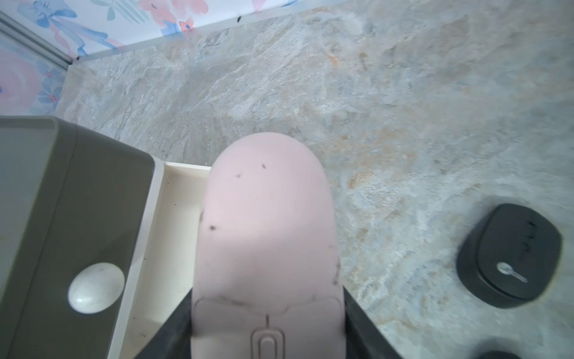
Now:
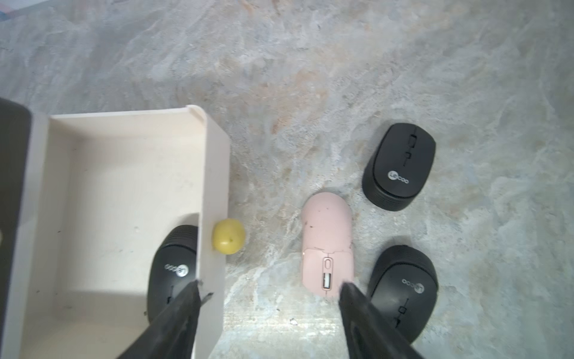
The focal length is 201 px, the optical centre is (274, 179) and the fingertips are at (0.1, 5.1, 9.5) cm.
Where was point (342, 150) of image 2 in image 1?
[430, 220]
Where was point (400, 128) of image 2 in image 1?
[512, 210]
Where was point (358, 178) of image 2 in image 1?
[449, 256]
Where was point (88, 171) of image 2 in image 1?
[177, 206]
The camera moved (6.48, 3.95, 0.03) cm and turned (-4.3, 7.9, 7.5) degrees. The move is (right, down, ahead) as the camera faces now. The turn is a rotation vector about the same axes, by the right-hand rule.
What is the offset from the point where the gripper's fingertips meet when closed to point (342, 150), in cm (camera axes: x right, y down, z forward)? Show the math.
In image 1: (430, 220)
Lens distortion: small
Without the rotation = (430, 220) rotated by (4.3, -7.9, -7.5) degrees = (391, 185)
Parallax in x = 391 − 342 = 49 px
Pixels from centre = 391 − 274 = 117 px
Depth = (focal length × move right − pixels from centre × move ahead) / parallax = (201 × 6.48 − 117 × 0.03) / 49 = (1302.48 − 3.51) / 49 = 1298.97 / 49 = 26.5 cm
Right of the camera ≈ 8.9 cm
Down from the camera ≈ -3.5 cm
Offset = (right, down, depth) − fingertips = (8.9, -3.5, 26.5) − (0.1, 5.1, 9.5) = (8.8, -8.6, 17.0) cm
If I closed now, would that point be between the fingertips? no
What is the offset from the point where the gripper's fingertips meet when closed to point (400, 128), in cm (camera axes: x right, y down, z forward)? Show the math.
In image 1: (512, 210)
Lens distortion: small
Without the rotation = (512, 210) rotated by (4.3, -7.9, -7.5) degrees = (455, 166)
Parallax in x = 455 − 400 = 55 px
Pixels from centre = 455 − 274 = 181 px
Depth = (focal length × move right − pixels from centre × move ahead) / parallax = (201 × 6.48 − 181 × 0.03) / 55 = (1302.48 − 5.43) / 55 = 1297.05 / 55 = 23.6 cm
Right of the camera ≈ 14.8 cm
Down from the camera ≈ -5.6 cm
Offset = (right, down, depth) − fingertips = (14.8, -5.6, 23.6) − (0.1, 5.1, 9.5) = (14.7, -10.7, 14.1) cm
If I closed now, would that point be between the fingertips? no
